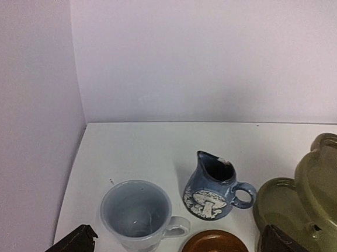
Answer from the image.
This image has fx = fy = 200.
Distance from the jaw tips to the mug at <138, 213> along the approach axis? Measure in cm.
Looks like 14.0 cm.
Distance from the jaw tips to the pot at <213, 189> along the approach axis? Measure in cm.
Looks like 16.7 cm.
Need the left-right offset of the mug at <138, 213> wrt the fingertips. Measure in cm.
For the mug at <138, 213>: 6.0 cm left.
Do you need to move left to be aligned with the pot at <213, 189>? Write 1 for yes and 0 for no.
0
